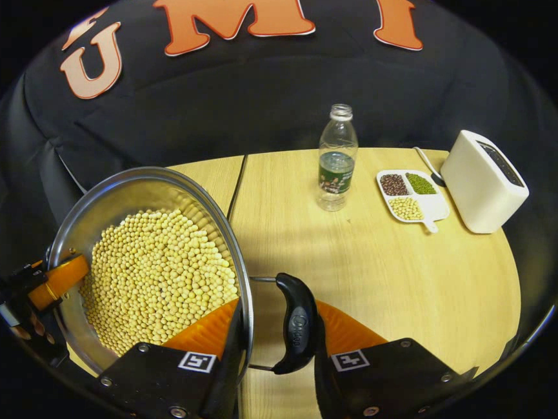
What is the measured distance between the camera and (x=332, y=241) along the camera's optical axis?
35.9 cm

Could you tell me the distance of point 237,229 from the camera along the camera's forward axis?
40.0 centimetres

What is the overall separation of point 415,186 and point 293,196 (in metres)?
0.29

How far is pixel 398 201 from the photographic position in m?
0.39

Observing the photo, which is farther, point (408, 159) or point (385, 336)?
point (408, 159)

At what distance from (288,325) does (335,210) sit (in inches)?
12.56

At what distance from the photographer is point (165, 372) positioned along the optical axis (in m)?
0.05

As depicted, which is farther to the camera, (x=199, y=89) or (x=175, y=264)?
(x=199, y=89)

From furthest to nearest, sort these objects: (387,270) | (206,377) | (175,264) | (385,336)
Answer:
(387,270), (385,336), (175,264), (206,377)

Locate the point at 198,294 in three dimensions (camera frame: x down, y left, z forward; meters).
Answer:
(0.088, 0.074, 0.171)

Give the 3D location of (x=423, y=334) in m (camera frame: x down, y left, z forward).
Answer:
(0.211, -0.234, 0.216)

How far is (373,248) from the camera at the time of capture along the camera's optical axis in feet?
1.11

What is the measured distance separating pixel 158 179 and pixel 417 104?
69.7 centimetres

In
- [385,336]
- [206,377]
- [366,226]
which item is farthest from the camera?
[366,226]

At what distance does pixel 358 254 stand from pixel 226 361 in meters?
0.31

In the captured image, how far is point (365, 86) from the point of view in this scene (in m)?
0.45

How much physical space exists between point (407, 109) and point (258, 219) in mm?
576

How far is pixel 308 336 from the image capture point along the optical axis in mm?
105

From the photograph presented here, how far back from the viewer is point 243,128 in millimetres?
574

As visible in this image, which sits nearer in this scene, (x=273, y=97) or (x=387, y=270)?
(x=387, y=270)

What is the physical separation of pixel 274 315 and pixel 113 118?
0.73m

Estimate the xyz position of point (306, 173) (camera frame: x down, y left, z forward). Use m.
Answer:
(-0.098, -0.066, 0.496)

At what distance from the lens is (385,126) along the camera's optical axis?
1.822ft
